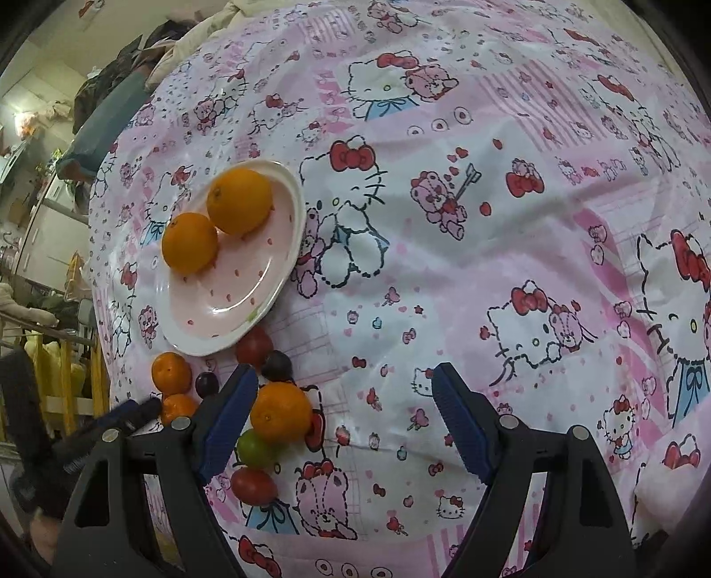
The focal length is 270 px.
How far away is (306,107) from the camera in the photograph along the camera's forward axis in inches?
10.36

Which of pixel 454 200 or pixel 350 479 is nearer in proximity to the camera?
pixel 350 479

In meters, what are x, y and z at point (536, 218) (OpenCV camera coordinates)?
(0.126, -0.051, 0.143)

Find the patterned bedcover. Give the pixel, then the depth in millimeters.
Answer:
(488, 199), 159 millimeters

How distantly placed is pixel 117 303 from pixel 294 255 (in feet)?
1.020

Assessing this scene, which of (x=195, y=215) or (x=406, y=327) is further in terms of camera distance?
(x=195, y=215)

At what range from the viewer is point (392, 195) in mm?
182

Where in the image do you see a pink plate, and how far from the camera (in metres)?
[232,307], 0.234 metres

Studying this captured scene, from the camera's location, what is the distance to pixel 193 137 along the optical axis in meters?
0.339

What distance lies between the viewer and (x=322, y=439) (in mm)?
164

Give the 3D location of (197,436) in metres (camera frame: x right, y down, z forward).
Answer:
(-0.045, 0.043, 0.067)

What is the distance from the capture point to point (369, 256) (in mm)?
184

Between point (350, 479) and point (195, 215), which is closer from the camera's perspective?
point (350, 479)

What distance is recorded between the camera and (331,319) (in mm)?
185

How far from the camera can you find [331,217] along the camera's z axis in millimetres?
203

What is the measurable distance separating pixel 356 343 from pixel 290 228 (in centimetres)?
11.3

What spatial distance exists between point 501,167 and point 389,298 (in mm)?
124

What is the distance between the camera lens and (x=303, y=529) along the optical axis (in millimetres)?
140

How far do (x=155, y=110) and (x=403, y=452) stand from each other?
0.683 m
